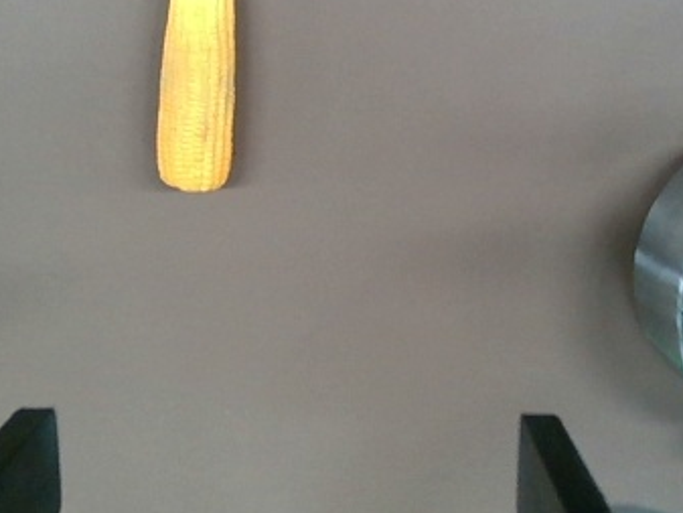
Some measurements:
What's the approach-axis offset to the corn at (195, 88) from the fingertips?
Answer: 0.36 m
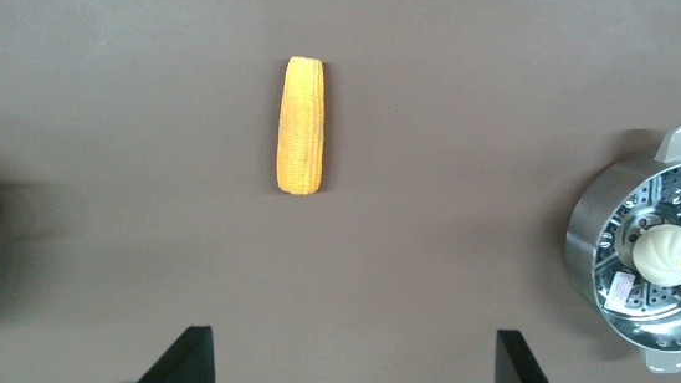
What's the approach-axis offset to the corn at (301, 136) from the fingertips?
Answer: 0.37 m
